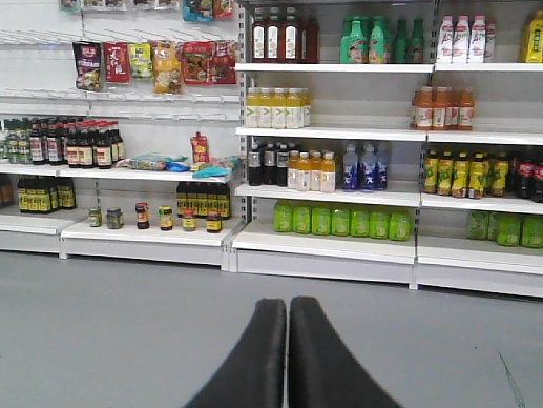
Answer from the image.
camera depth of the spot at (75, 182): 3.04 metres
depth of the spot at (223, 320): 2.07 metres
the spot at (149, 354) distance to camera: 1.84 metres
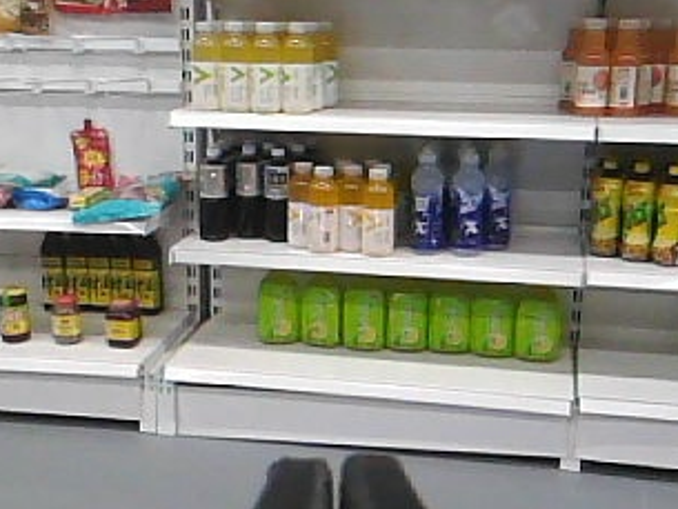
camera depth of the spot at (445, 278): 2.26 metres
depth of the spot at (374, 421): 2.28 metres
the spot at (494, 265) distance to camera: 2.25 metres
